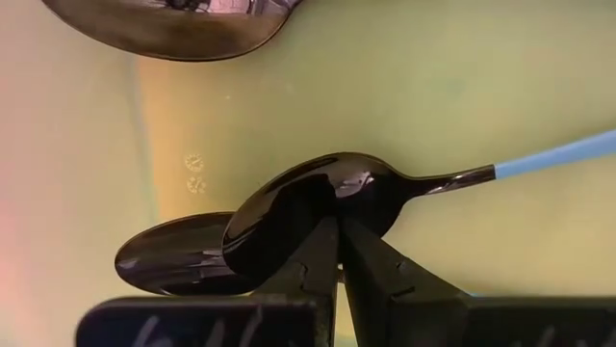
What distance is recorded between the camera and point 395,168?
0.355ft

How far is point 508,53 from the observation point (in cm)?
9.3

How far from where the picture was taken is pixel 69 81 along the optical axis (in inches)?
4.35

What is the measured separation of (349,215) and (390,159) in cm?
2.4

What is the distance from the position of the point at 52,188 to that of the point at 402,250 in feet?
0.476

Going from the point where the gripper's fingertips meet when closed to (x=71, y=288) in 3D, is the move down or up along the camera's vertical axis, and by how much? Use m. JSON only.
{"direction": "down", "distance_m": 0.036}

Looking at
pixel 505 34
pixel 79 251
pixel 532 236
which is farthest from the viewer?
pixel 79 251

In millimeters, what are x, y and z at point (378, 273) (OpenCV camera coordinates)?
(15, 21, 67)

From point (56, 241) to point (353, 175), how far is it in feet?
0.452

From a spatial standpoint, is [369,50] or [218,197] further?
[218,197]

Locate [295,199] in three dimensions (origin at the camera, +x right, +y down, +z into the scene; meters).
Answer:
(-0.005, 0.007, 0.104)

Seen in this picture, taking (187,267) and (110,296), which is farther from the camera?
(110,296)

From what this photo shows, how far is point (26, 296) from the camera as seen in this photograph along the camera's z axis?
0.156 metres

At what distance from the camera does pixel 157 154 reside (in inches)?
4.55

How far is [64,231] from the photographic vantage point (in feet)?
0.448

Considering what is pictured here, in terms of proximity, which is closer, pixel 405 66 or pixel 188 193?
pixel 405 66

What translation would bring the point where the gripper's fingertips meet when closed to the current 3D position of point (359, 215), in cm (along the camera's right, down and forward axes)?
(0.6, -0.6, -0.5)

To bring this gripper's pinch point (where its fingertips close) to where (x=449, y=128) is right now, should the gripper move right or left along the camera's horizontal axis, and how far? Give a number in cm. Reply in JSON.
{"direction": "right", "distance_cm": 3.5}

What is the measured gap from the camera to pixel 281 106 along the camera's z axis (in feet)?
0.345

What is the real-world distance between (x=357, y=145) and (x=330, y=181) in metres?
0.016

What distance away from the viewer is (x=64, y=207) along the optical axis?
132 mm

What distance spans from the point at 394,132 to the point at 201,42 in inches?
2.55

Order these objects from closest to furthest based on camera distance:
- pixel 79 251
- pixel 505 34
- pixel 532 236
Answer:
1. pixel 505 34
2. pixel 532 236
3. pixel 79 251

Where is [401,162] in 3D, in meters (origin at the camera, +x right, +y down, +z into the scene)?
(0.031, -0.005, 0.107)

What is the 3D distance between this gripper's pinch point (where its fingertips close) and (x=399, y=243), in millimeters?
26

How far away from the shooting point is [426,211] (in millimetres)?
113

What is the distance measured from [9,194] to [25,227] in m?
0.017
